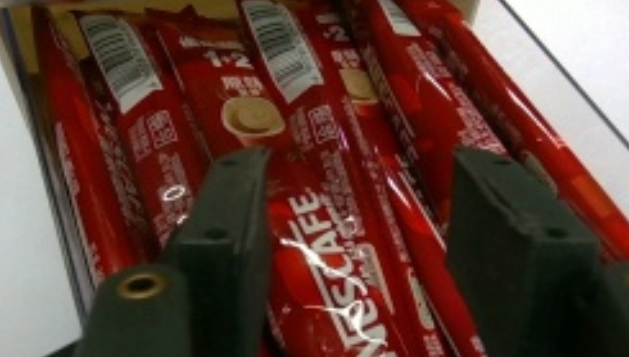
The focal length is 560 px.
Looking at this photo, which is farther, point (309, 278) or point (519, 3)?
point (519, 3)

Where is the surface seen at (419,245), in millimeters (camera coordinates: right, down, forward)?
(25, 16, 133)

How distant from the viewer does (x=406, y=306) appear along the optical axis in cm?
11.3

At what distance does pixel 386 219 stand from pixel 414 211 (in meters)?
0.014

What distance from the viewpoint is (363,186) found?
0.128 meters

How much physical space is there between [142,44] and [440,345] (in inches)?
4.11

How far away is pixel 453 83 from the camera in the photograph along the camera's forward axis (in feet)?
0.480

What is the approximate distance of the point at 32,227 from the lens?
0.190 meters

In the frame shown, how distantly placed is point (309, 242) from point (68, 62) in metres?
0.074

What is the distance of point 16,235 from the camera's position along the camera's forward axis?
0.188m

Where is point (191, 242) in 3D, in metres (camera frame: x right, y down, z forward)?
(-0.016, 0.008, 0.072)

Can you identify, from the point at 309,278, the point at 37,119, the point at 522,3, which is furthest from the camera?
the point at 522,3

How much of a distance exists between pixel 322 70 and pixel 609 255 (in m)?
0.080

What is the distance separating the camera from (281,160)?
126 millimetres

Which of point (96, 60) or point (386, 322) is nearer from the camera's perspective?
point (386, 322)

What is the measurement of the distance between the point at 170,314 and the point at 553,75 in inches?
9.43

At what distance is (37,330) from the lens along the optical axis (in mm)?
167

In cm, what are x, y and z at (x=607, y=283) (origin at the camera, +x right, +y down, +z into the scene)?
(3.6, 1.3, 6.8)

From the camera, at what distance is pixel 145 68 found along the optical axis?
0.141 m

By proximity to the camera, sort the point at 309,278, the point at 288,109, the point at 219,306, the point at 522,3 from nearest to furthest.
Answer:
the point at 219,306, the point at 309,278, the point at 288,109, the point at 522,3

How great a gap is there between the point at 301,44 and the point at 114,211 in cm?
6.7

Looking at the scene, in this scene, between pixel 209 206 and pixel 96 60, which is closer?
pixel 209 206

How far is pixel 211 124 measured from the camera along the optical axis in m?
0.131
